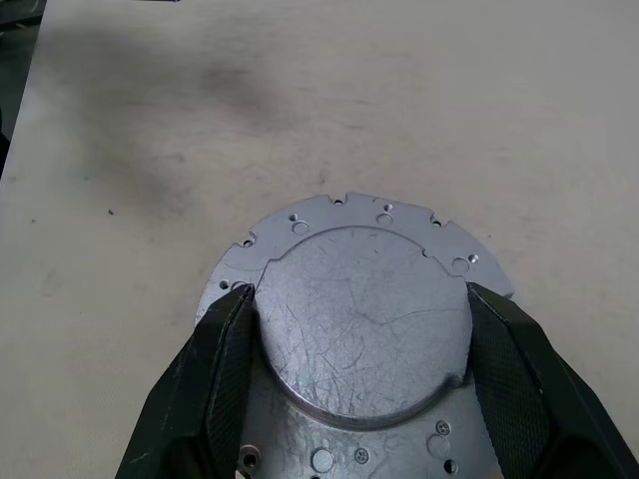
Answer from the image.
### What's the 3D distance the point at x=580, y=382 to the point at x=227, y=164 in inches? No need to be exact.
7

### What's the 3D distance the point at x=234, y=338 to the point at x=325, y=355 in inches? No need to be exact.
1

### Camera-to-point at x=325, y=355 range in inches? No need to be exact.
4

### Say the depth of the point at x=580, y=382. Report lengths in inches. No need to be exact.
3

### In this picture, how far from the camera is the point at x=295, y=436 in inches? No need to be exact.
3

